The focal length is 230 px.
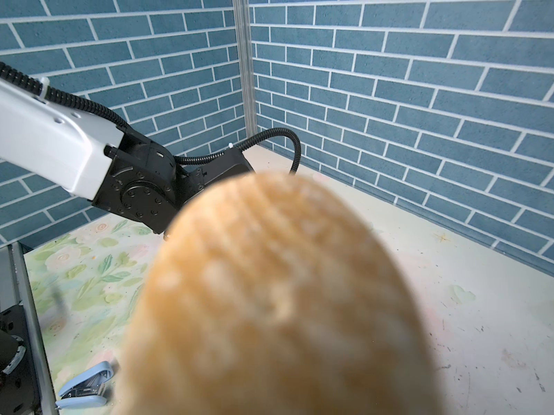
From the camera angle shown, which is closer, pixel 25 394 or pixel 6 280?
pixel 25 394

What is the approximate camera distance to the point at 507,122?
0.435 m

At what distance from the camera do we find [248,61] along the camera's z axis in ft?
2.553

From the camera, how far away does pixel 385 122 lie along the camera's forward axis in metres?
0.576

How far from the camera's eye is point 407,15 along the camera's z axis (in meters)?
0.465

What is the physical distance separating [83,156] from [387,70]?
1.895ft

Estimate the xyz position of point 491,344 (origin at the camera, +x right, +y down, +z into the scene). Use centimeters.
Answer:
(32.9, 19.6, 36.1)

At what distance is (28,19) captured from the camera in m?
0.431

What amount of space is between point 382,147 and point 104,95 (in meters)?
0.691

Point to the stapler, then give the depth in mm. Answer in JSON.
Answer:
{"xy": [87, 390], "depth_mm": 299}

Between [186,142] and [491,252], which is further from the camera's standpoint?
[186,142]

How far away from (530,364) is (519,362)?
0.047 ft

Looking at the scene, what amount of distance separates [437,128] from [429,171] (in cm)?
9.0

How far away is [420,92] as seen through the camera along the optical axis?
0.504 m

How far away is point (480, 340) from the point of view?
366 mm

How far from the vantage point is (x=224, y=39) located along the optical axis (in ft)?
2.355

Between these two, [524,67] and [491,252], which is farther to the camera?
[491,252]

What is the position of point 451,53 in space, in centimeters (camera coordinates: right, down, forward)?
(31.8, -26.3, 44.7)
